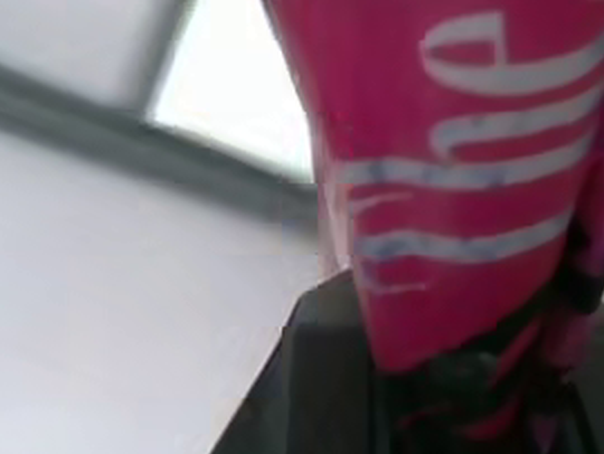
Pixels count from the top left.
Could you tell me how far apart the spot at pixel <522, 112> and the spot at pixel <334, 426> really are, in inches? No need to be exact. My estimate is 1 inch.
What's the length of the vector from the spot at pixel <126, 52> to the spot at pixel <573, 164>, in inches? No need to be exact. About 28 inches apart.
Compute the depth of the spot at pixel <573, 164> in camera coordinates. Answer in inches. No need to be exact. Around 2 inches.
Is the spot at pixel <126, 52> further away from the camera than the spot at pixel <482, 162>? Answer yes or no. yes
